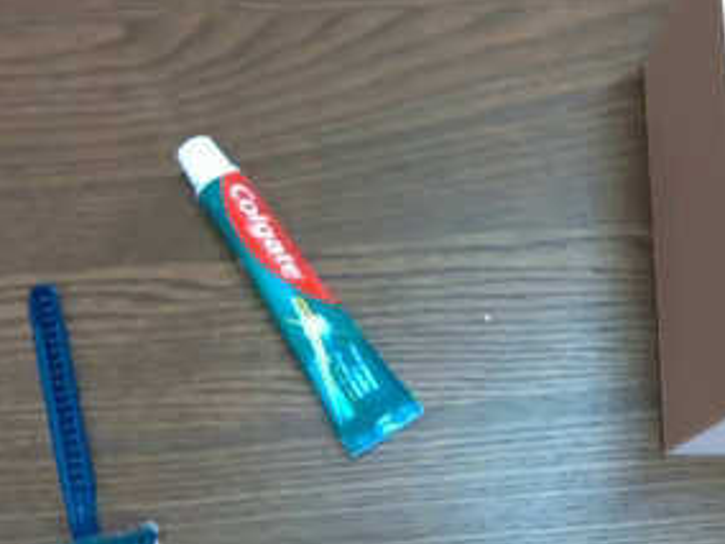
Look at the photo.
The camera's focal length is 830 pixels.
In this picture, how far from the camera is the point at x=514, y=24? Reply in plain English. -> The point at x=514, y=24 is at a depth of 15 inches.
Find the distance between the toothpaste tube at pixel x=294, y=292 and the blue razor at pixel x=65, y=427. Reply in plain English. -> The actual distance between the toothpaste tube at pixel x=294, y=292 and the blue razor at pixel x=65, y=427 is close to 4 inches.
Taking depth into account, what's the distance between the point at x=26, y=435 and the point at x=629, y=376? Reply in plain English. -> The estimated distance from the point at x=629, y=376 to the point at x=26, y=435 is 9 inches.
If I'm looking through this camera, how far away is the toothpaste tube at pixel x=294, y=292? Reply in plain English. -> The photo places the toothpaste tube at pixel x=294, y=292 at a depth of 13 inches.
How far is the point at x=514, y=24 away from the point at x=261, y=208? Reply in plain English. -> The distance from the point at x=514, y=24 to the point at x=261, y=208 is 6 inches.
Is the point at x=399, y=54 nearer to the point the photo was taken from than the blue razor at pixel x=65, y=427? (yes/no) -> no
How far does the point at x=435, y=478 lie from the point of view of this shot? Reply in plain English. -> The point at x=435, y=478 lies at roughly 12 inches from the camera.
